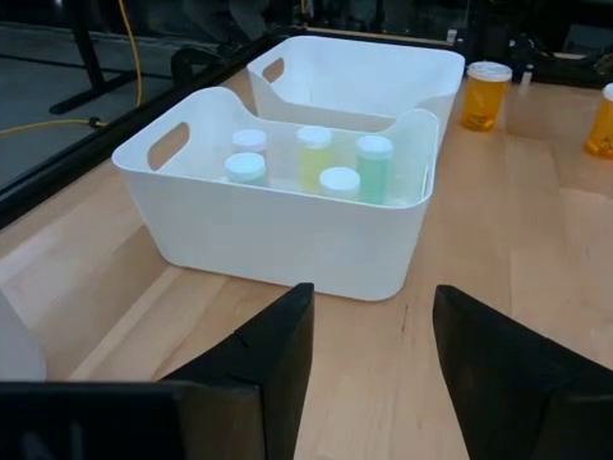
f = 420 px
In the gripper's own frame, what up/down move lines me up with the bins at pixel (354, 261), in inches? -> 1.7 inches down.
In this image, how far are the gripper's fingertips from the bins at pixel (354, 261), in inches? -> 5.3 inches.
